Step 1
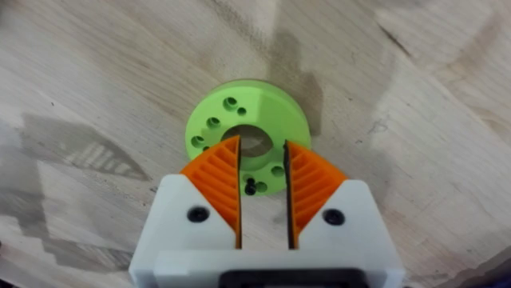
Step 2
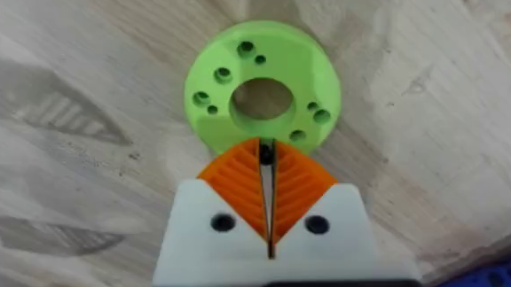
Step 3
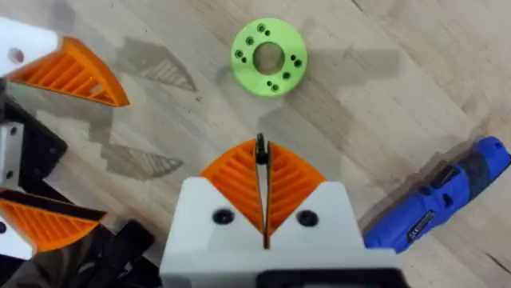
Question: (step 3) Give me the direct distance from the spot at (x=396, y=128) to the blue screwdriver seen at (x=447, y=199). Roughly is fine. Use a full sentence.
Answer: The spot at (x=396, y=128) and the blue screwdriver seen at (x=447, y=199) are 10 centimeters apart.

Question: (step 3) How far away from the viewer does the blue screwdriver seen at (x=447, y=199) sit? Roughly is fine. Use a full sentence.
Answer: The blue screwdriver seen at (x=447, y=199) sits 35 centimeters from the camera.

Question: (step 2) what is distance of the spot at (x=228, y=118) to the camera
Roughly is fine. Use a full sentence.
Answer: Seen from the camera, the spot at (x=228, y=118) lies at a depth of 20 centimeters.

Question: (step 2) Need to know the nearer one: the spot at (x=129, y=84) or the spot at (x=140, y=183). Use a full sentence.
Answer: Looking at the spot at (x=129, y=84) and the spot at (x=140, y=183), what sits nearer the lens is the spot at (x=129, y=84).

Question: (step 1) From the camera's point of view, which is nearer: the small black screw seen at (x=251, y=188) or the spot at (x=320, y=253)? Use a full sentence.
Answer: Between the small black screw seen at (x=251, y=188) and the spot at (x=320, y=253), the lens is nearest to the spot at (x=320, y=253).

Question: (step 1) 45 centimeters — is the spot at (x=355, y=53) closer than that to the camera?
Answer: yes

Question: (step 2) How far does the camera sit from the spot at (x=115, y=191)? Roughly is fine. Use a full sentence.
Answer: The distance from the camera to the spot at (x=115, y=191) is 25 centimeters.

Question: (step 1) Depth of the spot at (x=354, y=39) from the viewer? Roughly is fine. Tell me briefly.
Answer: The spot at (x=354, y=39) is at a depth of 18 centimeters.

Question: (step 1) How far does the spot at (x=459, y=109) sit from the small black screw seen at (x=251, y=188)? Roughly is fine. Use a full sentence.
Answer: From the small black screw seen at (x=251, y=188) to the spot at (x=459, y=109) it is 15 centimeters.

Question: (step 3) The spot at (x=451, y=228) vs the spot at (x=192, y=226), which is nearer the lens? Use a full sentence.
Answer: In the depth comparison of the spot at (x=451, y=228) and the spot at (x=192, y=226), the closer one is the spot at (x=192, y=226).

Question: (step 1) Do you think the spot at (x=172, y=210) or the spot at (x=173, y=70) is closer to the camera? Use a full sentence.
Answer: The spot at (x=172, y=210) and the spot at (x=173, y=70) differ in depth, and the closer of them is the spot at (x=172, y=210).

